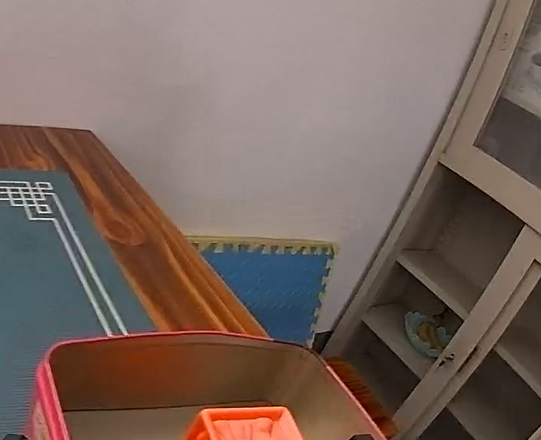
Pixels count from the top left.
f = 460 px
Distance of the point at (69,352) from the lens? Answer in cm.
19.9

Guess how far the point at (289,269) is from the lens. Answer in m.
1.142

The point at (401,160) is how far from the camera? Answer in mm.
1249

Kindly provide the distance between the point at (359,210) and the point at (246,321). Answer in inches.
35.6

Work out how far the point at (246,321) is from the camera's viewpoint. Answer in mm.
395

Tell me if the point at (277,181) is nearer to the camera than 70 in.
yes

